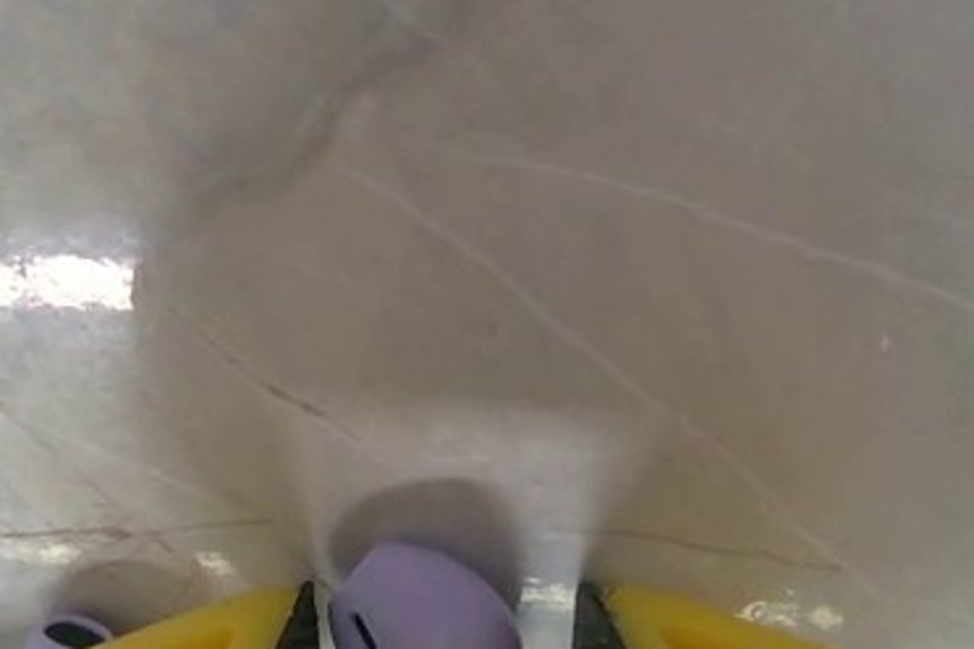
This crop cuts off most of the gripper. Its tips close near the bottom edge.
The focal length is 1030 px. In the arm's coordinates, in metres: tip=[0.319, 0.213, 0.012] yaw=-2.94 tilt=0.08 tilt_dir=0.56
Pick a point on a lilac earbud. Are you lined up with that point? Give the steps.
Lilac earbud: pixel (422, 647)
Where the gripper would land: (443, 639)
Offset right in the image ≈ -0.002 m
Offset up in the image ≈ 0.007 m
Image right, in the arm's axes = (cos(yaw), sin(yaw)) = (cos(-2.94), sin(-2.94)) = (-0.980, -0.200)
Image up, in the arm's axes = (-sin(yaw), cos(yaw)) = (0.200, -0.980)
Move = offset right × image right + offset up × image up = -0.002 × (-0.980, -0.200) + 0.007 × (0.200, -0.980) = (0.003, -0.006) m
New position = tip + move = (0.319, 0.213) + (0.003, -0.006) = (0.322, 0.207) m
Distance to move = √(0.003² + (-0.006)²) = 0.007 m
Lined up (within 0.02 m)? 0.007 < 0.02, so yes
